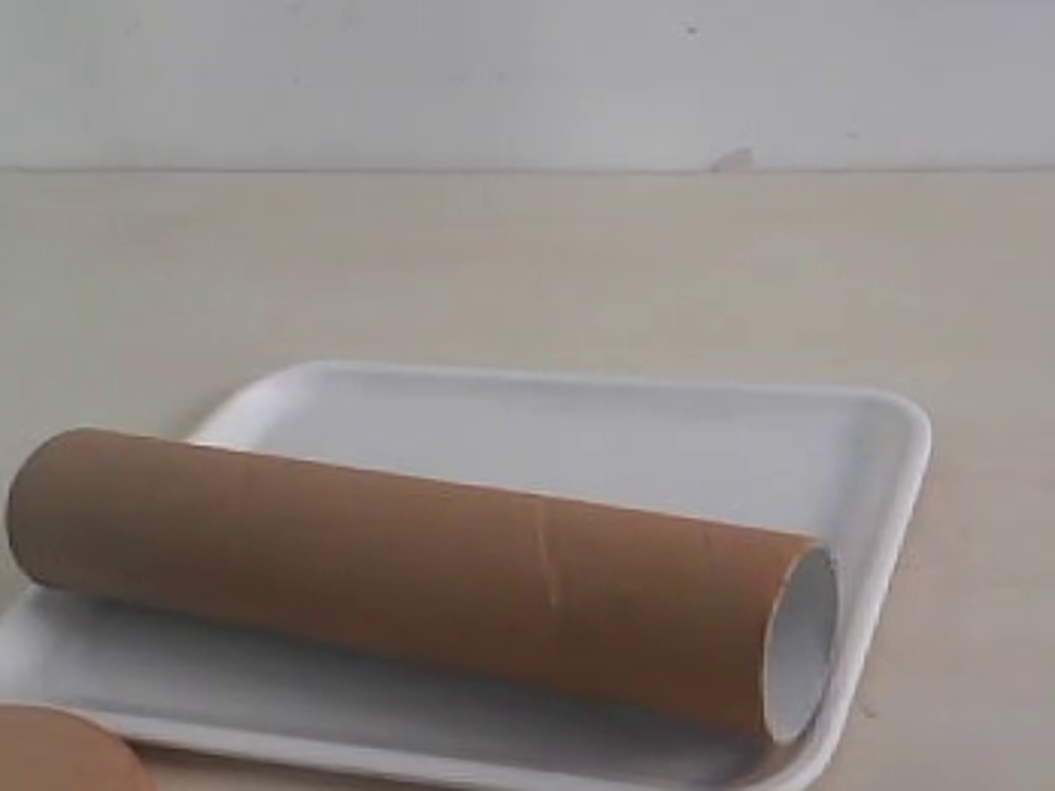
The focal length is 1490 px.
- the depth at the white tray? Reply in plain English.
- The camera is 49.5cm from the white tray.
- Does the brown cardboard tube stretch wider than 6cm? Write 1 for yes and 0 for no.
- 0
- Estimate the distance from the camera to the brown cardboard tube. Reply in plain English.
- I'd say 35.7cm.
